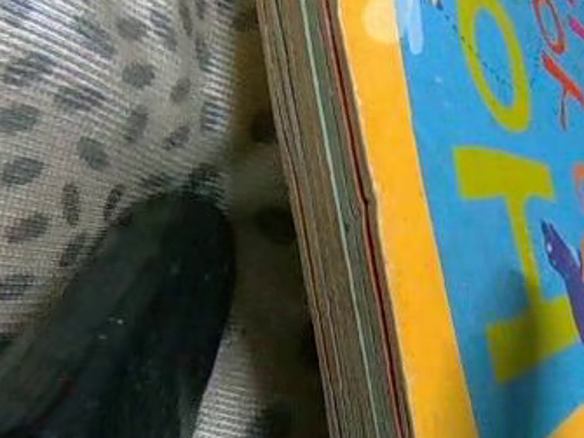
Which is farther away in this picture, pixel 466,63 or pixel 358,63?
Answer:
pixel 466,63
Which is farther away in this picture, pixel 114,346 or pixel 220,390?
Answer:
pixel 220,390
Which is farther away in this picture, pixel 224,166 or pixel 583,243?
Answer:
pixel 583,243
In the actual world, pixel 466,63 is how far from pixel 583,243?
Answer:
around 0.053 m
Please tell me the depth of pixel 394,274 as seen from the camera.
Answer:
around 0.084 m
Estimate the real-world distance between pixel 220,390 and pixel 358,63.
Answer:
around 0.047 m
